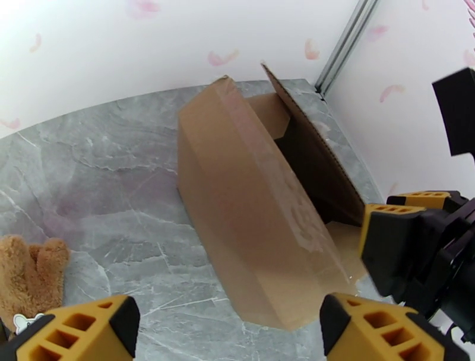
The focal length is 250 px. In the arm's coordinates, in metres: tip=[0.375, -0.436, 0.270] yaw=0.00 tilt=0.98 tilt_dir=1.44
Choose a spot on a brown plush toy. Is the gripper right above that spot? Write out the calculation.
Brown plush toy: at (32, 268)
Where the gripper would land: (198, 308)
Gap right in the image ≈ -0.236 m
Gap up in the image ≈ 0.013 m
Image right, in the arm's axes = (cos(yaw), sin(yaw)) = (cos(0.00), sin(0.00)) = (1.000, 0.000)
Image up, in the arm's axes = (-sin(yaw), cos(yaw)) = (0.000, 1.000)
Move = gap right × image right + gap up × image up = -0.236 × (1.000, 0.000) + 0.013 × (0.000, 1.000) = (-0.236, 0.013) m
Goal = tip + move = (0.375, -0.436) + (-0.236, 0.013) = (0.139, -0.423) m
Length of the move = √((-0.236)² + 0.013²) = 0.236 m
Lined up (within 0.02 m)? 0.236 ≥ 0.02, so no
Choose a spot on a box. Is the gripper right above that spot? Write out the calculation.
Box: at (257, 170)
Where the gripper would land: (198, 308)
Gap right in the image ≈ 0.030 m
Gap up in the image ≈ 0.103 m
Image right, in the arm's axes = (cos(yaw), sin(yaw)) = (cos(0.00), sin(0.00)) = (1.000, 0.000)
Image up, in the arm's axes = (-sin(yaw), cos(yaw)) = (0.000, 1.000)
Move = gap right × image right + gap up × image up = 0.030 × (1.000, 0.000) + 0.103 × (0.000, 1.000) = (0.030, 0.103) m
Goal = tip + move = (0.375, -0.436) + (0.030, 0.103) = (0.405, -0.333) m
Length of the move = √(0.030² + 0.103²) = 0.107 m
Lined up (within 0.02 m)? 0.107 ≥ 0.02, so no
